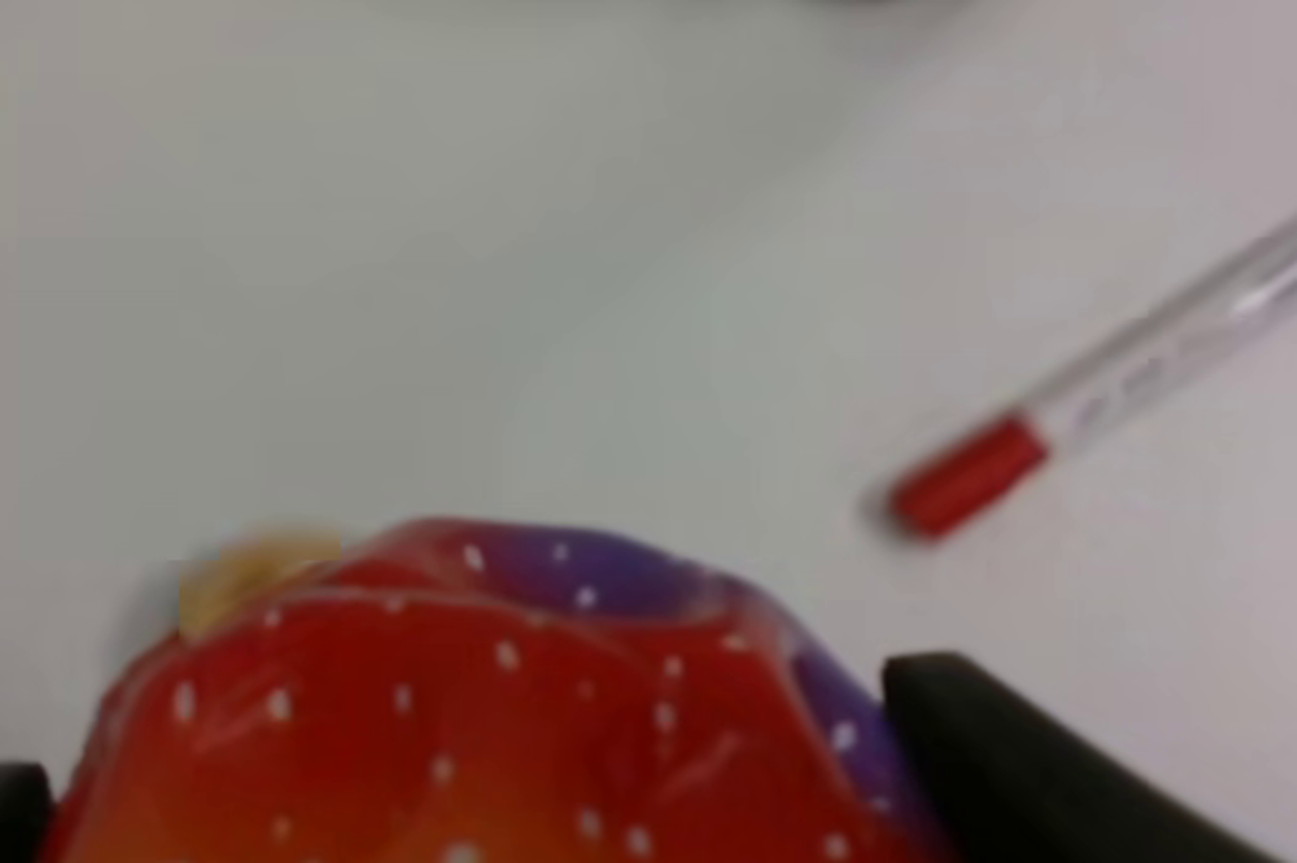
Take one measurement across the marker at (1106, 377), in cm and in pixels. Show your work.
Real size ≈ 1.9 cm
Edge pixels: (1089, 350), (1133, 418)
Size in the image = sqrt((1133 - 1089)^2 + (418 - 350)^2) = 81 px
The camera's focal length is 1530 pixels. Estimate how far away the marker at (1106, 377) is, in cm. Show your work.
Depth = focal length * real size / size in the image = 1530 * 1.9 / 81 = 35.9 cm
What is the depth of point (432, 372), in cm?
39.7
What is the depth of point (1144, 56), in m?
0.394
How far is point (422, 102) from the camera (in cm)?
41.6
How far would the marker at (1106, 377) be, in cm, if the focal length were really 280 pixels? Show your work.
Depth = focal length * real size / size in the image = 280 * 1.9 / 81 = 6.6 cm
